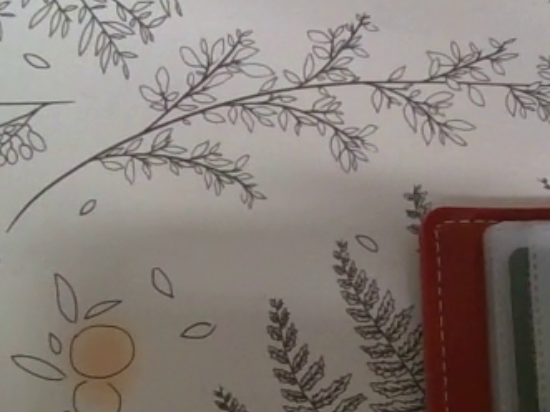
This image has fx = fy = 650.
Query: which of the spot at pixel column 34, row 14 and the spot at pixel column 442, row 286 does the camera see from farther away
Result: the spot at pixel column 34, row 14
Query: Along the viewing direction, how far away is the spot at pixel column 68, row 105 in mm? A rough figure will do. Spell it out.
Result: one hundred forty-four millimetres
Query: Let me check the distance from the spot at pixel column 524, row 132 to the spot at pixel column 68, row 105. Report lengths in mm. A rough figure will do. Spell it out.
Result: ninety-eight millimetres
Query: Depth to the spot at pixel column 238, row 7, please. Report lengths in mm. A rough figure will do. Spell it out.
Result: one hundred forty-seven millimetres
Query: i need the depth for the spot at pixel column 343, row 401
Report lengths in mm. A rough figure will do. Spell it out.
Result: one hundred twenty-eight millimetres
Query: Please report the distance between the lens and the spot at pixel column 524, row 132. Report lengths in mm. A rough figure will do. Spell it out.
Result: one hundred thirty-eight millimetres
